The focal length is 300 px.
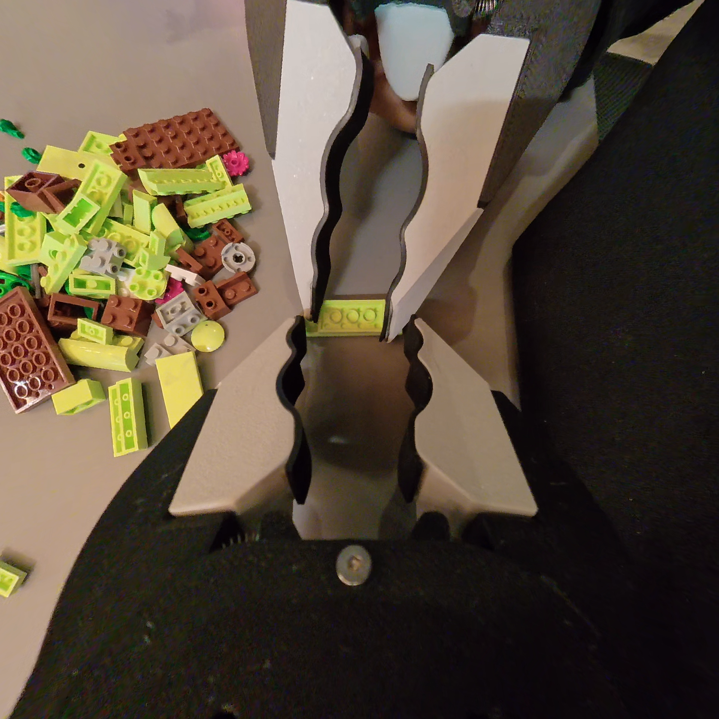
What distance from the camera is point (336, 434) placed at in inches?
5.55

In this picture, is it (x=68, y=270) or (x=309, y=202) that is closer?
(x=309, y=202)

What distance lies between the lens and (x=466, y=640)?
4.2 centimetres

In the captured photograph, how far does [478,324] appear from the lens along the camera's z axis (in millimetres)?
153

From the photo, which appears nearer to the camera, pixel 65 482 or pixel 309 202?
pixel 309 202

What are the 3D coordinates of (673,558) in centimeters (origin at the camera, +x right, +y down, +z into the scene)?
(9.5, 6.0, 9.1)

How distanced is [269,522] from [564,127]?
24.7cm

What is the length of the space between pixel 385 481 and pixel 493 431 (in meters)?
0.07

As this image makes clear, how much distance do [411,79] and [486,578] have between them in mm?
149

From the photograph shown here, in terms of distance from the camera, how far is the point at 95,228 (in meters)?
0.14

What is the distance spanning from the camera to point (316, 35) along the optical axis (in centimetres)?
8.9

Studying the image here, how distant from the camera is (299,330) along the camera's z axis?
125mm

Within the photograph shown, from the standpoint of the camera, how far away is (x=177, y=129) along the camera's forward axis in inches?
6.46

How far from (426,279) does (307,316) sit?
2.22 inches

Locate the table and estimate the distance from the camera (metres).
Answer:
(97, 58), 0.182 metres

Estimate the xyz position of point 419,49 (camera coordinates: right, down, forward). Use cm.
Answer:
(2.0, -10.4, 10.1)

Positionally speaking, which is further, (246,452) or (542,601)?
(246,452)

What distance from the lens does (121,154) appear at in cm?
14.6
